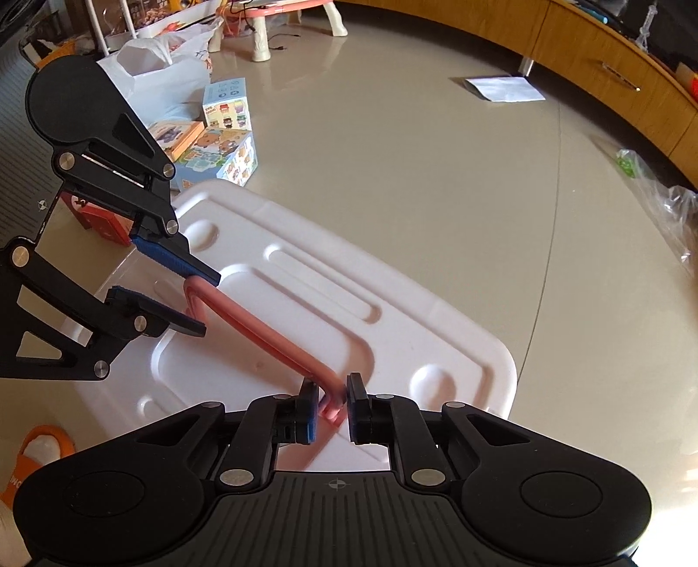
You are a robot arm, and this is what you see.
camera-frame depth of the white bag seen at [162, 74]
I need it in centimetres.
It's about 48.1 cm away.
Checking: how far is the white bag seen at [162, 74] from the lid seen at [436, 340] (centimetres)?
That's roughly 71.2 cm.
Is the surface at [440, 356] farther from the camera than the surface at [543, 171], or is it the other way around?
Probably the surface at [543, 171].
